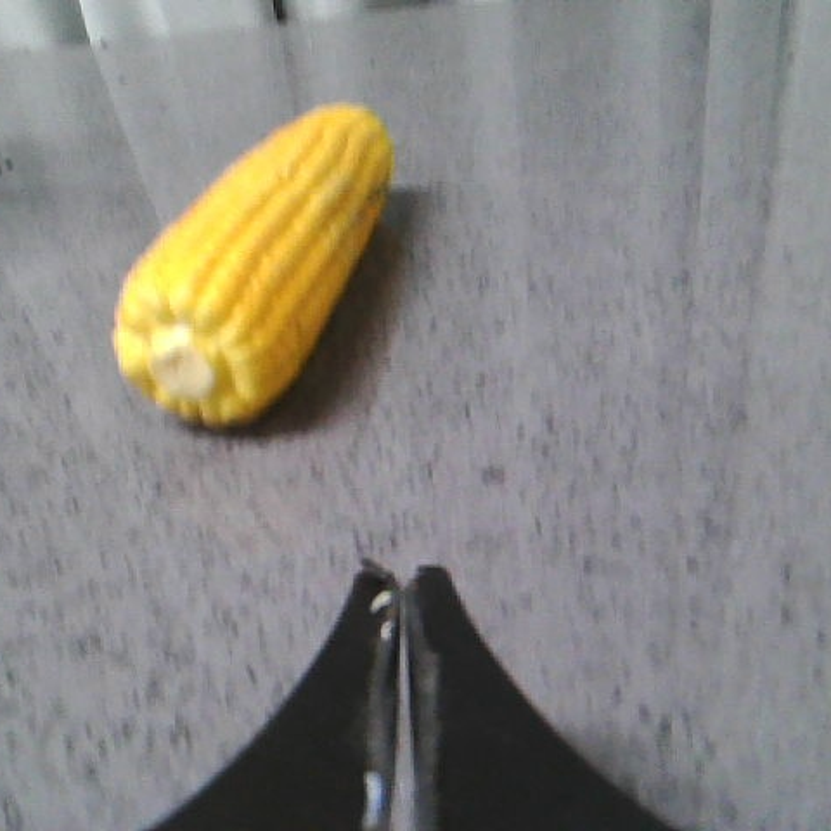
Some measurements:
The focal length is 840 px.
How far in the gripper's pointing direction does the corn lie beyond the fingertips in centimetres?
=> 10.5 centimetres
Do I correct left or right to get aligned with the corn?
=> left
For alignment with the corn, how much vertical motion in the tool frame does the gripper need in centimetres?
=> up by 2.0 centimetres
